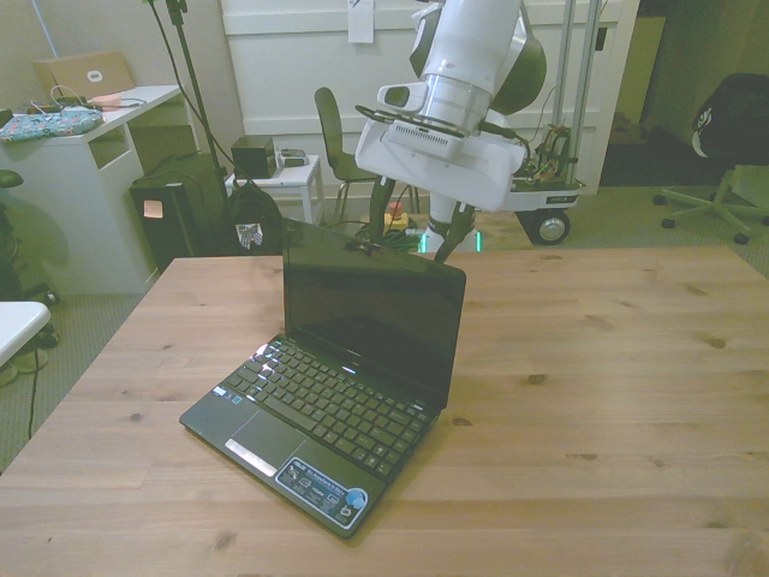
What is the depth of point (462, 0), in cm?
50.3
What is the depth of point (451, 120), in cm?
52.6
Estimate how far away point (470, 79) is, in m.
0.515
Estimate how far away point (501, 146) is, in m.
0.531
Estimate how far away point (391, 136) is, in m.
0.581
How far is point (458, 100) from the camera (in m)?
0.520
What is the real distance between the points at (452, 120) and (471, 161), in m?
0.052
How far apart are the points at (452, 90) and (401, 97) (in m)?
0.064
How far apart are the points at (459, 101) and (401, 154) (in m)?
0.094
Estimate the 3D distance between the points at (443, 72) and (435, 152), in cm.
8.7
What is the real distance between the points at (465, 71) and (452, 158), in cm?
9.4
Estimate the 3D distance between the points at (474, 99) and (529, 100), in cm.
14.3
